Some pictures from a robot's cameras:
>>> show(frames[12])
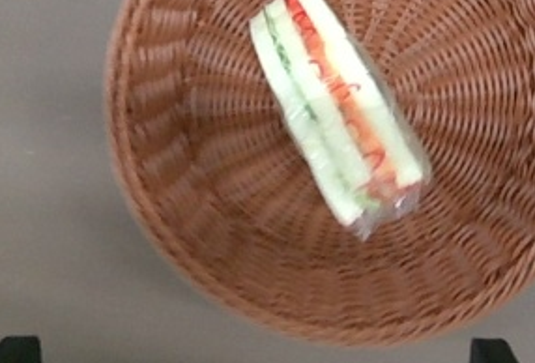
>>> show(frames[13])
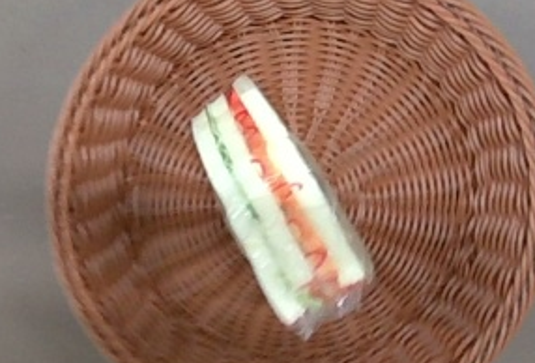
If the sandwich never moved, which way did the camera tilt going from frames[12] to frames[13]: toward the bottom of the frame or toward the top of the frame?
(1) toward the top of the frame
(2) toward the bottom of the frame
1

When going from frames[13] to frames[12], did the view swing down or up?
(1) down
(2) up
1

